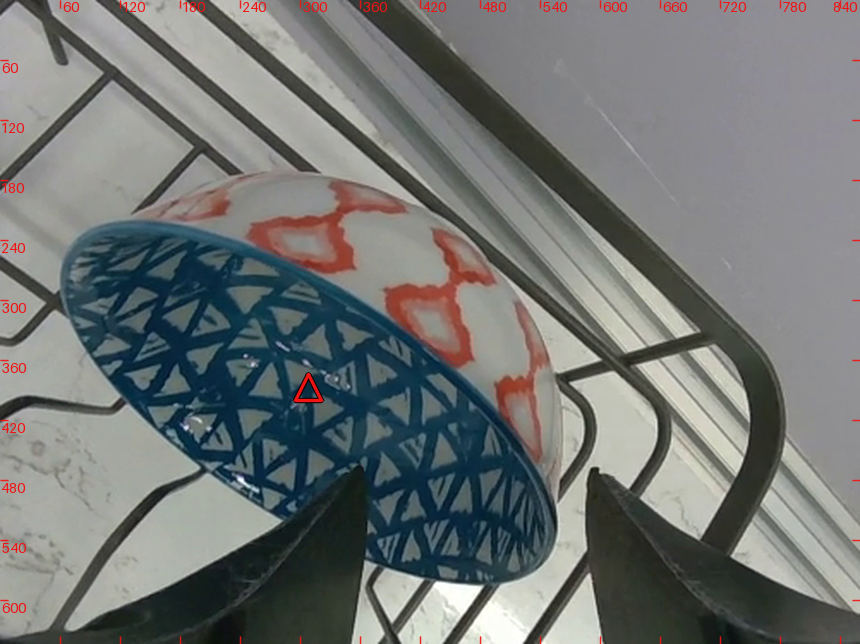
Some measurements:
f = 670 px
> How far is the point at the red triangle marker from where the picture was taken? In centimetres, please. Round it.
19 centimetres
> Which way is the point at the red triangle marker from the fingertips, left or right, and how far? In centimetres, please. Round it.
5 centimetres to the left
